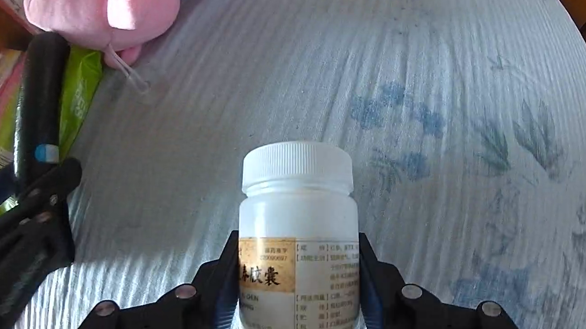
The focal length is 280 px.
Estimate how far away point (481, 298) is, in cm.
12.5
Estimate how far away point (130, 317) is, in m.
0.061
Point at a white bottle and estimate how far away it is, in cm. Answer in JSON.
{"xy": [299, 220], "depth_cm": 8.3}
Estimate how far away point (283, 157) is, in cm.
9.0
